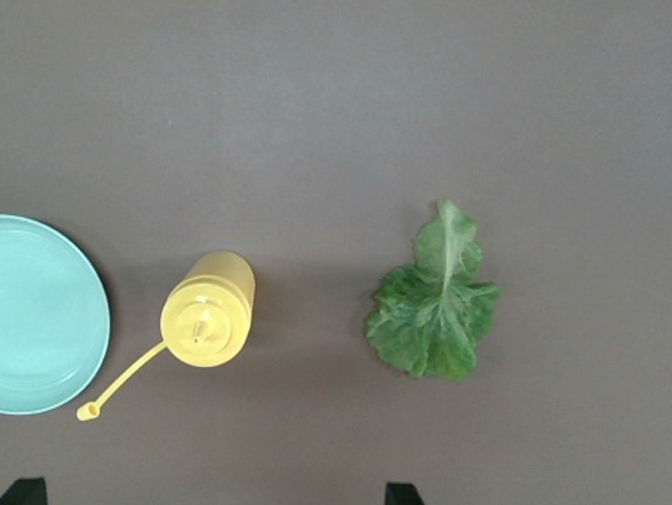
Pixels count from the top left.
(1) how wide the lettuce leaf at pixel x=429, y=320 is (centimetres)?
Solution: 10.4
